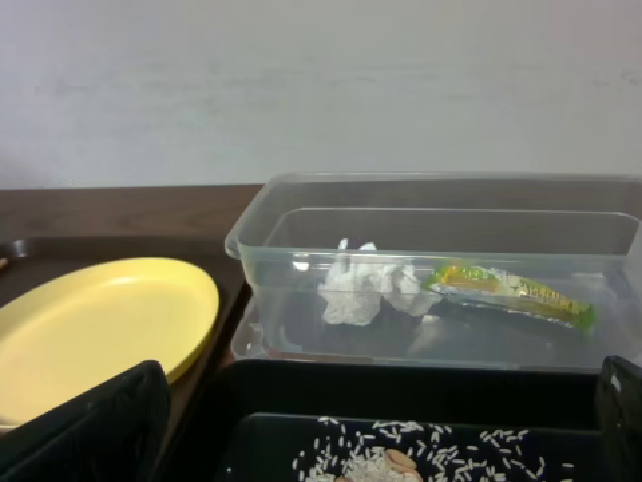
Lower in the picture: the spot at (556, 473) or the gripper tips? The spot at (556, 473) is lower in the picture.
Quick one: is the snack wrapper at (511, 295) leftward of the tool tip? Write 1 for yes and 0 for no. 0
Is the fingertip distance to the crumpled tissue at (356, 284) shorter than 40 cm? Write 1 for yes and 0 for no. 1
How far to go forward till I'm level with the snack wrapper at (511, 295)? Roughly 17.1 cm ahead of the tips.
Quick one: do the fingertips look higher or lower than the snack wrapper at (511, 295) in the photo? In the photo, the fingertips appear lower than the snack wrapper at (511, 295).
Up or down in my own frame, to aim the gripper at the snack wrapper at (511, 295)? In the gripper's frame, the vertical direction toward the snack wrapper at (511, 295) is down.
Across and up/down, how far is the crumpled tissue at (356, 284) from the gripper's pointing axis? It's 1.2 cm to the left and 7.5 cm down in the gripper's frame.
